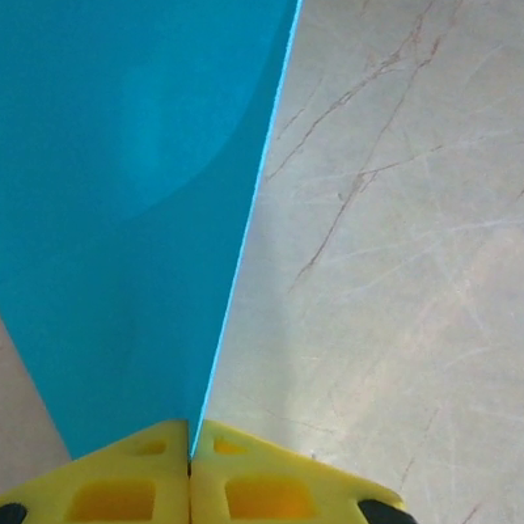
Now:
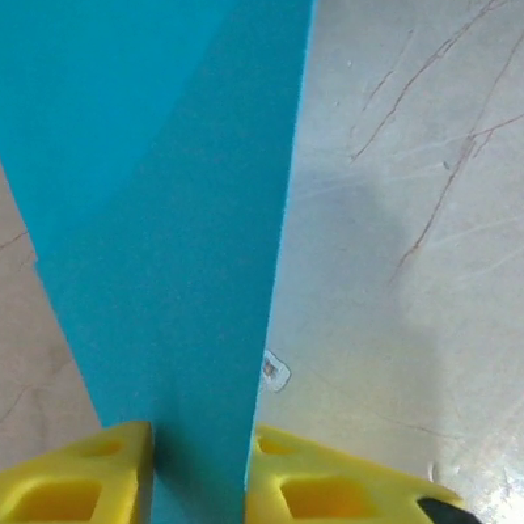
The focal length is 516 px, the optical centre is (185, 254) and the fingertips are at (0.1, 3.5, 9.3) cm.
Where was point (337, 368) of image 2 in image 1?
[238, 369]
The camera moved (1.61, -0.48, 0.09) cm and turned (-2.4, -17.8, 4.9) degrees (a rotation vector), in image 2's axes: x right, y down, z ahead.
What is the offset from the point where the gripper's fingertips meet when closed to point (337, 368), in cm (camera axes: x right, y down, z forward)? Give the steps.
Match in image 1: (238, 369)
Lens distortion: small
Without the rotation = (238, 369) rotated by (2.4, 17.8, -4.9) degrees = (420, 343)
Parallax in x = 420 - 337 = 83 px
Pixels from centre = 420 - 185 = 235 px
Depth = (focal length · move right - pixels from centre · move ahead) / parallax = (516 · 1.61 - 235 · 0.09) / 83 = (830.76 - 21.15) / 83 = 809.61 / 83 = 9.8 cm
Right of the camera = (x - centre x) · depth / focal length = (337 - 185) · 9.8 / 516 = 2.9 cm
Down from the camera = (y - centre y) · depth / focal length = (368 - 254) · 9.8 / 516 = 2.2 cm
Offset = (right, down, depth) - fingertips = (2.9, 2.2, 9.8) - (0.1, 3.5, 9.3) = (2.8, -1.3, 0.5) cm
Between the fingers? maybe
